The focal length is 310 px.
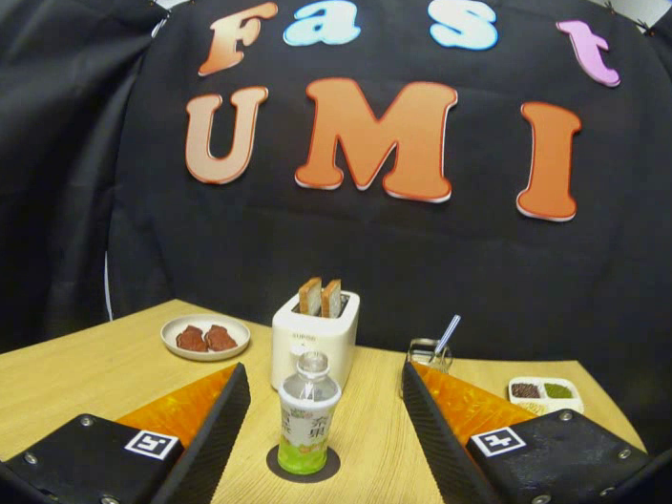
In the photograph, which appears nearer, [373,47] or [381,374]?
[381,374]

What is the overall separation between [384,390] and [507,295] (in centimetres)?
33.1

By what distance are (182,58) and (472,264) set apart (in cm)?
109.1

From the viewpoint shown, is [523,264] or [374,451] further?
[523,264]

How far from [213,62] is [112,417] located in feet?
3.285

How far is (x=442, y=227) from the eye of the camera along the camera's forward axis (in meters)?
0.582

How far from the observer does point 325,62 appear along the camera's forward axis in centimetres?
61.1

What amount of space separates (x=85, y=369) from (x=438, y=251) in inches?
27.20

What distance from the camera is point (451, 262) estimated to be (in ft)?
1.917

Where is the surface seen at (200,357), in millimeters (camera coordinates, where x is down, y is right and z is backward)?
(210, -230, -475)

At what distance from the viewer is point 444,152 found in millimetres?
561

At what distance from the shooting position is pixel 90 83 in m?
0.642

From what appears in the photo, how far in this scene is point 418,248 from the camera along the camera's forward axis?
23.62 inches

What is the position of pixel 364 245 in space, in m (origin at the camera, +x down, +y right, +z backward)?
(-0.014, 0.057, -0.631)

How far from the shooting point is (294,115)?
2.112 ft

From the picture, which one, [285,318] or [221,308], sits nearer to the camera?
[285,318]

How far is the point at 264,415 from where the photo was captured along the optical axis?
35.8 cm
